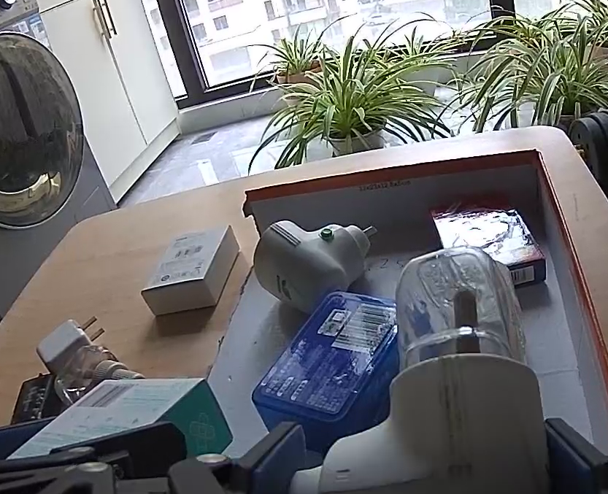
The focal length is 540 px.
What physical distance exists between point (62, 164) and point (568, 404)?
1.498 metres

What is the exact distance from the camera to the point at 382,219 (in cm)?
43.2

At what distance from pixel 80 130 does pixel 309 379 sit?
1.455 meters

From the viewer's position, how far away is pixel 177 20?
2074mm

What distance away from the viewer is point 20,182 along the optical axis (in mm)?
1294

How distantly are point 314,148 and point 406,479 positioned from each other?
1269 mm

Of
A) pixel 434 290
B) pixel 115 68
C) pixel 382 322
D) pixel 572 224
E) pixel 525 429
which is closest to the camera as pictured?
pixel 525 429

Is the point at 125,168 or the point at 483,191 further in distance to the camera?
the point at 125,168

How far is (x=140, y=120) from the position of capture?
1.960 meters

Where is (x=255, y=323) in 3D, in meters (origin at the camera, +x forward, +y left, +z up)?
(0.385, 0.035, -0.054)

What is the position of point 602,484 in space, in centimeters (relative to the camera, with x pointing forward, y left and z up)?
(8.2, -5.3, -4.3)

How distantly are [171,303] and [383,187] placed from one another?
19.1cm

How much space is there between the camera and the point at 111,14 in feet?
5.805

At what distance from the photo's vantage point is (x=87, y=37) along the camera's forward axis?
1.657 meters

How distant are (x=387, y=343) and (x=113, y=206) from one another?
1.584m

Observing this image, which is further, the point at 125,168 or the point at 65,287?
the point at 125,168

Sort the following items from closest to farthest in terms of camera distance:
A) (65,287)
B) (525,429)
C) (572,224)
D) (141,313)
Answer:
(525,429)
(572,224)
(141,313)
(65,287)

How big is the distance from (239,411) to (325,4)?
77.40 inches

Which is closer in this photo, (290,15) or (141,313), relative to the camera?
(141,313)

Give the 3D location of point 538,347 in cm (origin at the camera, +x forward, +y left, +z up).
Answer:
(28.4, -13.2, -5.7)

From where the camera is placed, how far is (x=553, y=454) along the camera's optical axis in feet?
0.333

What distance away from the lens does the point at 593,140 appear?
98.6cm

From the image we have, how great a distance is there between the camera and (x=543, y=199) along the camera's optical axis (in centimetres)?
35.9
